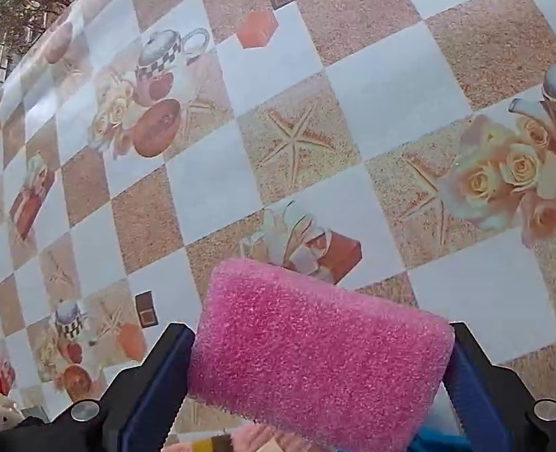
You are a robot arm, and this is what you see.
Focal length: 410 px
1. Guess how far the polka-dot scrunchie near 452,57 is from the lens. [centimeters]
no polka-dot scrunchie in this image
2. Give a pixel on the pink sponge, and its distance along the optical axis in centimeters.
319,358, 10.3 centimetres
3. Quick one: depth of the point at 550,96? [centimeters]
16.9 centimetres
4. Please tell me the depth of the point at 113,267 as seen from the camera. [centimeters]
30.7 centimetres
